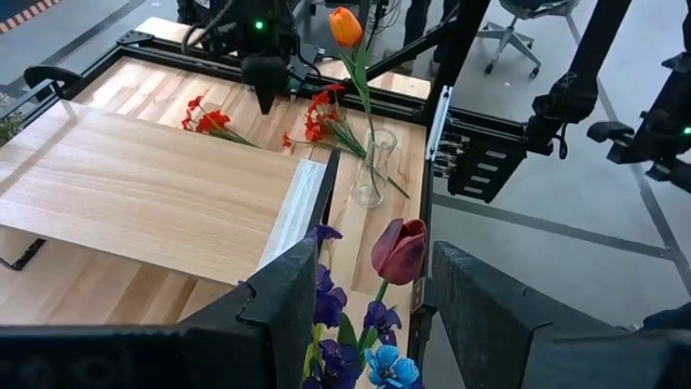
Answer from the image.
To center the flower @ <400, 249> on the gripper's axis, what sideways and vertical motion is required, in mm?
right 23, then down 53

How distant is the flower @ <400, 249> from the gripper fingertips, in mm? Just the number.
119

